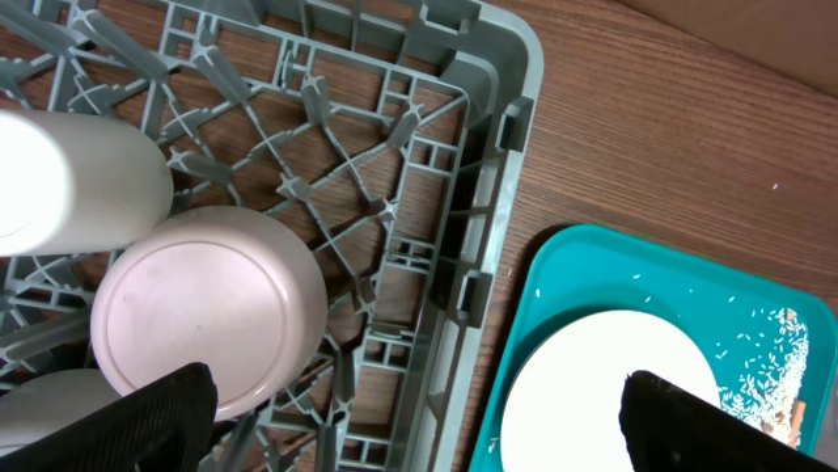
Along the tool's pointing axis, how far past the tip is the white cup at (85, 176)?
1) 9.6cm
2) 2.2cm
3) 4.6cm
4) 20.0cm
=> 1
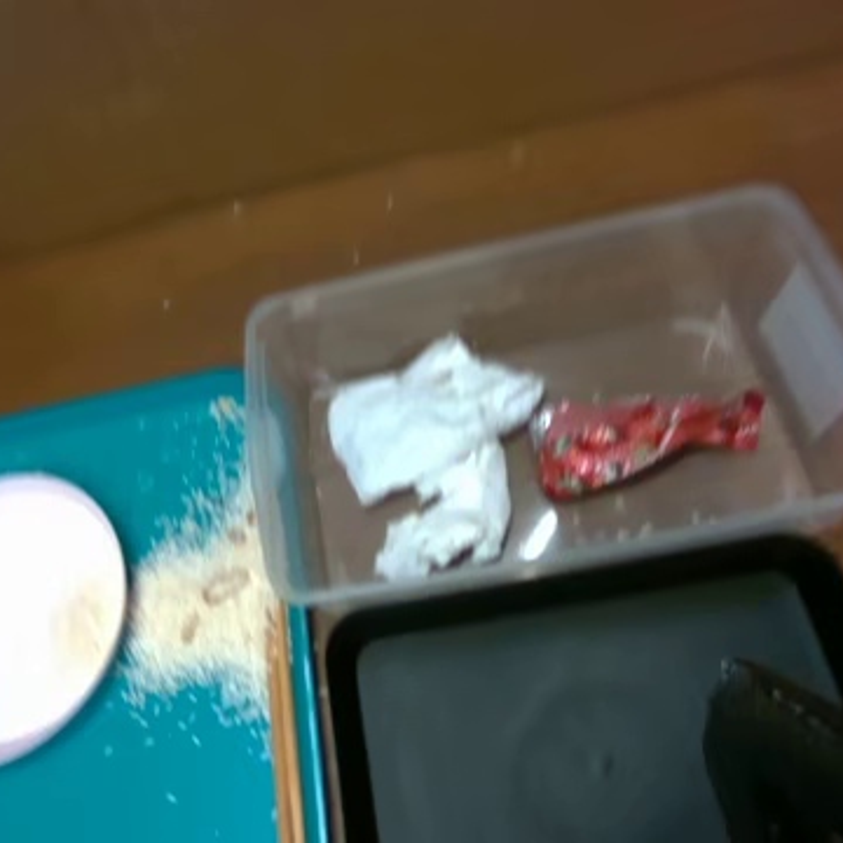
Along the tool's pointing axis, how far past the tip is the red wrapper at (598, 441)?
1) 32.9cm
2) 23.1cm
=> 1
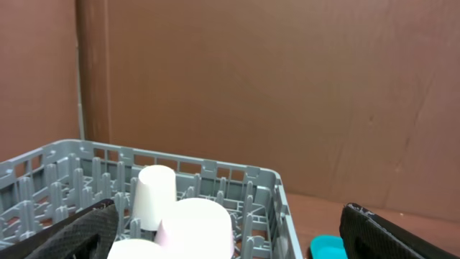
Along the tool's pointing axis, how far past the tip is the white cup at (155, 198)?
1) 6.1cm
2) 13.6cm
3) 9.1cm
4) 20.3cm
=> 4
